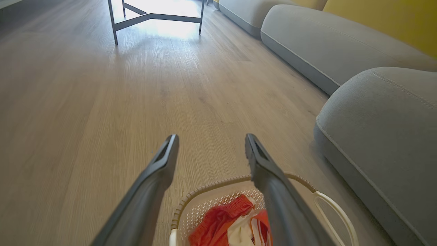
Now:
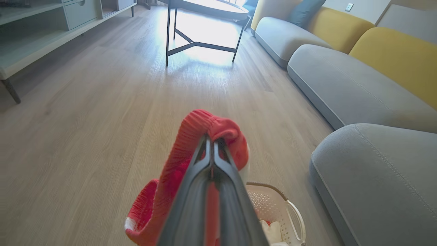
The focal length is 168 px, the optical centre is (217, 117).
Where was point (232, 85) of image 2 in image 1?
[203, 58]
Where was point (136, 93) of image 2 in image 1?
[75, 79]
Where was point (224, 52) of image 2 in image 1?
[188, 24]
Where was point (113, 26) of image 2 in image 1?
[44, 9]
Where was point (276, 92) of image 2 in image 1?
[255, 61]
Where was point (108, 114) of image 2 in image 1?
[32, 113]
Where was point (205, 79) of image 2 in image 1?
[169, 55]
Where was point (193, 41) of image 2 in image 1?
[147, 13]
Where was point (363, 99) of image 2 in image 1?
[355, 49]
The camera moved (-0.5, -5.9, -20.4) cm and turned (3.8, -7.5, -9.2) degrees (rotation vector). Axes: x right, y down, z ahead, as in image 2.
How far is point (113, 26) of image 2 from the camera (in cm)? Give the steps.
Match in image 1: (44, 9)
Lens distortion: too large to triangulate
Depth ≈ 178.1 cm
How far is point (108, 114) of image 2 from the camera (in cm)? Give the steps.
Match in image 1: (32, 113)
Lens distortion: too large to triangulate
Depth ≈ 83.6 cm
